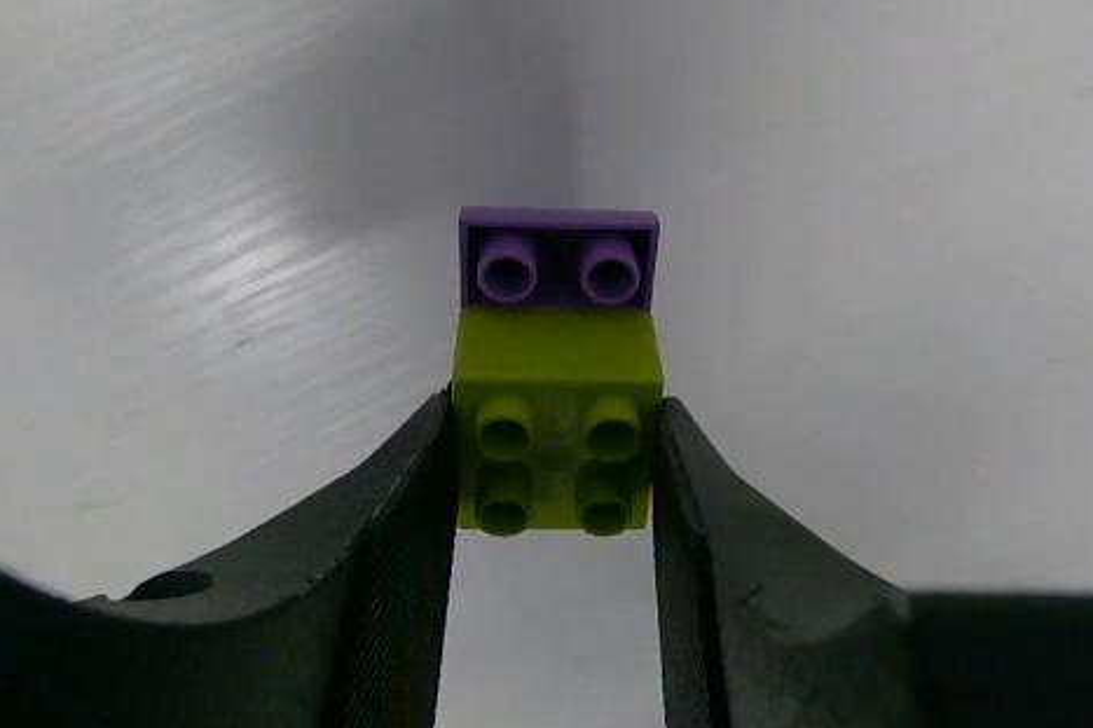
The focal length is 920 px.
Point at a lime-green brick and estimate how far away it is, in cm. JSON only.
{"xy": [558, 392], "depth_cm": 13.5}
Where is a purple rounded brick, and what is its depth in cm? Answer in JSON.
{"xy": [506, 263], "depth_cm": 14.7}
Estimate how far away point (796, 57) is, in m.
0.197
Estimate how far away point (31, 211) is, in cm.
17.4
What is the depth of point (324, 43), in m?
0.173
